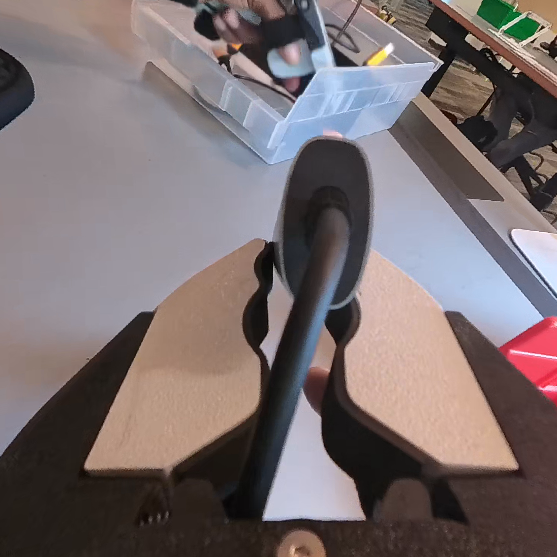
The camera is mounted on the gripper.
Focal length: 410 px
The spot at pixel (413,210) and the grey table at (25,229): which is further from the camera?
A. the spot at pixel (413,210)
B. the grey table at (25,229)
A

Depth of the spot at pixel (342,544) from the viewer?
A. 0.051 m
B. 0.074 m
A

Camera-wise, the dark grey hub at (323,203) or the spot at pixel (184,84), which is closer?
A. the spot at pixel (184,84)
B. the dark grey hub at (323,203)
B

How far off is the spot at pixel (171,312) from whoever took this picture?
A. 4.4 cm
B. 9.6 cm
B

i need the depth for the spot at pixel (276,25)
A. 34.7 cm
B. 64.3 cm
A

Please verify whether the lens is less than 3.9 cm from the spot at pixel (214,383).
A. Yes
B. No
B

